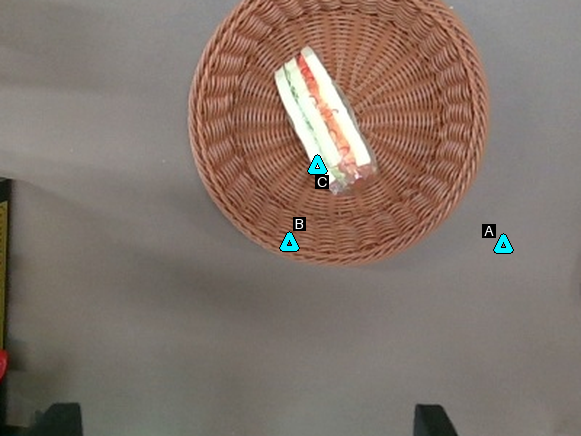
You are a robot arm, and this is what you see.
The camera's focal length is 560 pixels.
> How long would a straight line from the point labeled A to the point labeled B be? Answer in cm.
24.5 cm
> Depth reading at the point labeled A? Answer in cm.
63.5 cm
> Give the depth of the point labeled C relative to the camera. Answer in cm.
50.1 cm
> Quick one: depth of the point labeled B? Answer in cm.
59.6 cm
